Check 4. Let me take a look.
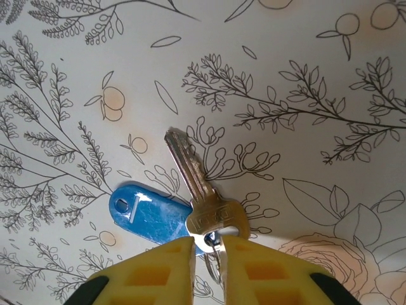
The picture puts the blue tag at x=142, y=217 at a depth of 4 inches.
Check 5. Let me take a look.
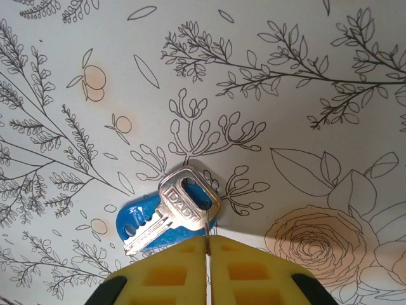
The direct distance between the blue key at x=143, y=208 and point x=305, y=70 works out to 3 inches.
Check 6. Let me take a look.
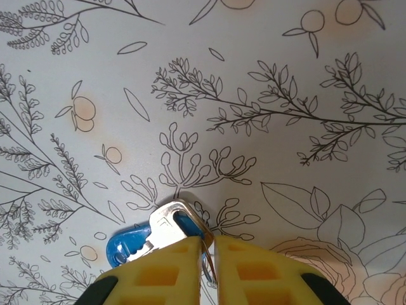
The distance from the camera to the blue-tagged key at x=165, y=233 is 4 inches.
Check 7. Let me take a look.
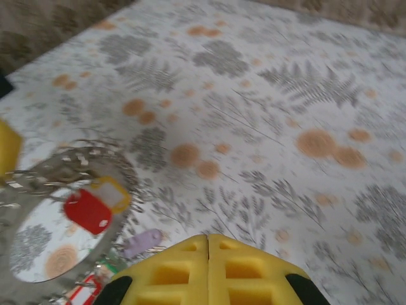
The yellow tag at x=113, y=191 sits 8 inches from the camera.
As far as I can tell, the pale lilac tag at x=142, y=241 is 11 inches from the camera.
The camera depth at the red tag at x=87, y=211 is 7 inches.
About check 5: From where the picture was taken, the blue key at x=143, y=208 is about 4 inches away.
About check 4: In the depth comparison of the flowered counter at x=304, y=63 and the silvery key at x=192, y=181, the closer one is the flowered counter.
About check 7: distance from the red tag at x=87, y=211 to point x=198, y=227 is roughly 5 inches
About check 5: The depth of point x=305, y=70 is 3 inches.
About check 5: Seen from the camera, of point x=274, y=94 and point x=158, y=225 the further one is point x=158, y=225.
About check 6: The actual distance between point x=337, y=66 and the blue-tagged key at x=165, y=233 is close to 3 inches.
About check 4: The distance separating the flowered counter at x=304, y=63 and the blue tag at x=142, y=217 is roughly 3 inches.
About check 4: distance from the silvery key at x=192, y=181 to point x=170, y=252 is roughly 1 inch
